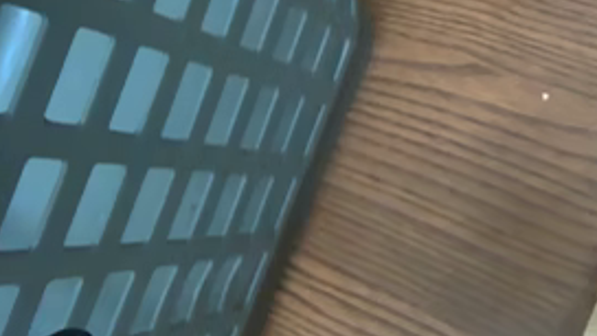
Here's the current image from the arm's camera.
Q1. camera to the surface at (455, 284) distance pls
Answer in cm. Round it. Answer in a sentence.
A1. The surface at (455, 284) lies at roughly 34 cm from the camera.

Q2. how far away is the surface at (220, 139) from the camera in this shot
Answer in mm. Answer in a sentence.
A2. In this image, the depth of the surface at (220, 139) is roughly 267 mm.

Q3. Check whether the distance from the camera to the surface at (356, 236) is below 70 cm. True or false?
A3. True

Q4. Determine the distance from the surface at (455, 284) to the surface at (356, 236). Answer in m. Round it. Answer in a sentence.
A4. The real-world distance between the surface at (455, 284) and the surface at (356, 236) is approximately 0.06 m.

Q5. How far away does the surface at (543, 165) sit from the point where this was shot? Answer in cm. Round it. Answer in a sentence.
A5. Along the camera's viewing axis, the surface at (543, 165) is 32 cm out.

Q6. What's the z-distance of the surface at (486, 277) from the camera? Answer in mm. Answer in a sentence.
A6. Looking through the camera, the surface at (486, 277) is about 328 mm away.

